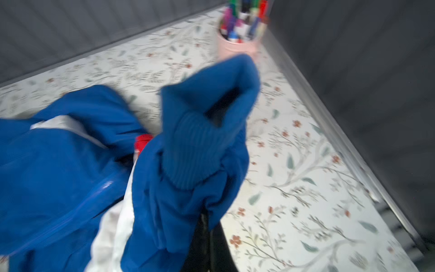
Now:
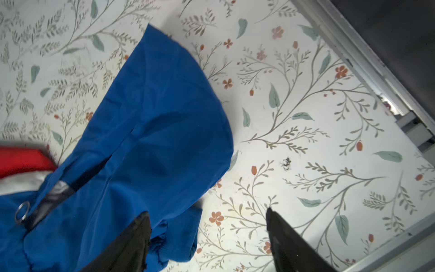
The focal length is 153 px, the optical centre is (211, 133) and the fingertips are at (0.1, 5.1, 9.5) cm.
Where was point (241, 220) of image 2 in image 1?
[254, 248]
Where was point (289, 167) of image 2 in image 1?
[296, 215]
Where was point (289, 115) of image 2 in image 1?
[299, 177]
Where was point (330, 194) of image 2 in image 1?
[325, 245]
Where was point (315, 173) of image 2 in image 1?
[315, 225]
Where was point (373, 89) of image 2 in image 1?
[357, 177]
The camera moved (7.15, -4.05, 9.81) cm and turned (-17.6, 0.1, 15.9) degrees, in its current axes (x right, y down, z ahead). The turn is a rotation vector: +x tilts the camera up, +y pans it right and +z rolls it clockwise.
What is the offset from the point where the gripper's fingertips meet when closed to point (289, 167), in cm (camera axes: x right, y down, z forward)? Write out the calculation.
In image 1: (296, 215)
Lens distortion: small, but non-square pixels can throw off triangulation
Estimated depth ≈ 20.6 cm
Right of the camera ≈ 10.6 cm
Down from the camera ≈ 4.3 cm
From the fingertips = (right, down, depth) - fingertips = (10.6, 4.3, 20.6) - (0.1, 5.1, 9.5) = (10.5, -0.8, 11.1) cm
Is that point where the fingertips would close? no
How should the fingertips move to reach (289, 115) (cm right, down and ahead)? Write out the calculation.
In image 1: (299, 177)
Lens distortion: small, but non-square pixels can throw off triangulation
Estimated depth ≈ 20.9 cm
Right of the camera = (x - centre x) * depth / focal length = (289 - 211) * 20.9 / 153 = 10.7 cm
Down from the camera = (y - centre y) * depth / focal length = (115 - 133) * 20.9 / 153 = -2.5 cm
From the fingertips = (right, down, depth) - fingertips = (10.7, -2.5, 20.9) - (0.1, 5.1, 9.5) = (10.6, -7.6, 11.4) cm
Is that point where the fingertips would close? no
